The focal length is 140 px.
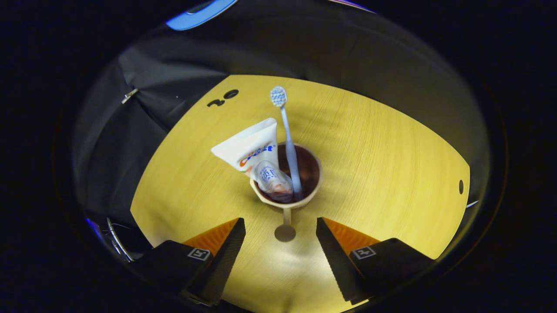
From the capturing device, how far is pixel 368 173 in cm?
22.9

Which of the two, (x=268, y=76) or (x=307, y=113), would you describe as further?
(x=268, y=76)

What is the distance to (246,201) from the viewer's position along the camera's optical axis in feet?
0.81

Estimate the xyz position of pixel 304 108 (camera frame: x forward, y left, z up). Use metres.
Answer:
(0.315, -0.062, 0.142)

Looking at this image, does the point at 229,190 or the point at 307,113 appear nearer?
the point at 229,190

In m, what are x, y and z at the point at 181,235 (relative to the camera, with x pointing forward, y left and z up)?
(0.227, 0.236, -0.206)

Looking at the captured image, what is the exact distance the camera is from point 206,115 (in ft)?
1.22

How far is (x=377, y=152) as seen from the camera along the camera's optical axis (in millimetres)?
241

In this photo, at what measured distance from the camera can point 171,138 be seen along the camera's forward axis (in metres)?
0.36

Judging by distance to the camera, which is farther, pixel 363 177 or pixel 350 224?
pixel 363 177

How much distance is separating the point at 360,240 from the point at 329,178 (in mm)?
163

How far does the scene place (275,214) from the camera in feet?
0.75

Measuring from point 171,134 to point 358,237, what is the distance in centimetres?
54.8

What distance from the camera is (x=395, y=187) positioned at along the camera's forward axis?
0.20 m

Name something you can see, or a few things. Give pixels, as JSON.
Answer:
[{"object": "cup", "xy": [311, 191]}]

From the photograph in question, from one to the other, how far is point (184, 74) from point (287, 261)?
78.3cm

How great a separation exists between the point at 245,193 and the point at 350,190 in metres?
0.20

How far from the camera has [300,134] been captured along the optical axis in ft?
0.94
